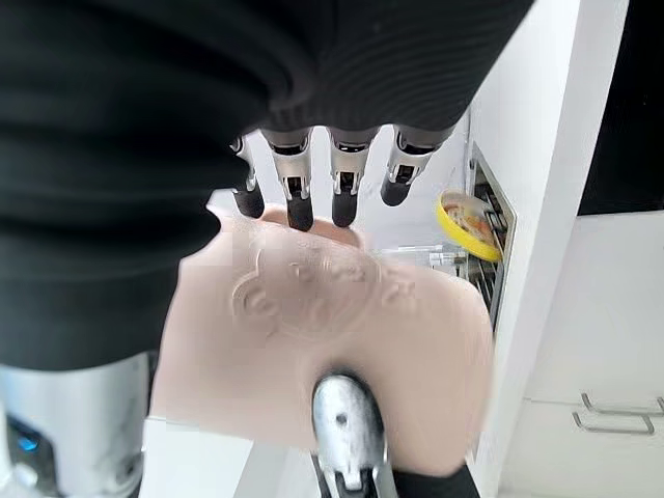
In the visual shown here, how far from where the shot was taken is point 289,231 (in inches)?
4.99

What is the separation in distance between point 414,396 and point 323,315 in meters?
0.040

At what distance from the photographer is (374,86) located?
76 mm

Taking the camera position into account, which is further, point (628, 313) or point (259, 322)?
point (628, 313)

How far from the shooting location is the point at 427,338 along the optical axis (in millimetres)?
110

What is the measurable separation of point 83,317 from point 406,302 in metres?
0.090

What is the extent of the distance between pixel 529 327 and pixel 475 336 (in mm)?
531

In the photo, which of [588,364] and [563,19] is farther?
[588,364]

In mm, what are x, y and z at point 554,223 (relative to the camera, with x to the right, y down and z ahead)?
(305, -55, 422)

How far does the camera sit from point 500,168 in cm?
55.2

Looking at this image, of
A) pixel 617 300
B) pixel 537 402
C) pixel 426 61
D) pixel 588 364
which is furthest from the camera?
pixel 537 402

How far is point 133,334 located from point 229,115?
0.156 feet

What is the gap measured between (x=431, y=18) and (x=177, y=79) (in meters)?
0.047

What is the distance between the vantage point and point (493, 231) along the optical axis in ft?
2.079

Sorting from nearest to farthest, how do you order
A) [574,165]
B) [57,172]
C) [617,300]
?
[57,172] → [574,165] → [617,300]

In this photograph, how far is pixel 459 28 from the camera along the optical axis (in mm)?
61

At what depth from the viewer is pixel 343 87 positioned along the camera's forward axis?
7.6cm

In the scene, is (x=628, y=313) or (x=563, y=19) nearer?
(x=563, y=19)

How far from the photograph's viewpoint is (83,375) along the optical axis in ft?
0.209

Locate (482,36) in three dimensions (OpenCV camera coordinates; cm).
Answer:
(3.1, -4.3, 6.2)

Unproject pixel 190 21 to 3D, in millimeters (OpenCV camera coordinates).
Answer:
(-19, -37, 49)

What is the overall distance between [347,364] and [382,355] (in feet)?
0.040

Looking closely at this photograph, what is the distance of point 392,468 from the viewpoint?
103mm
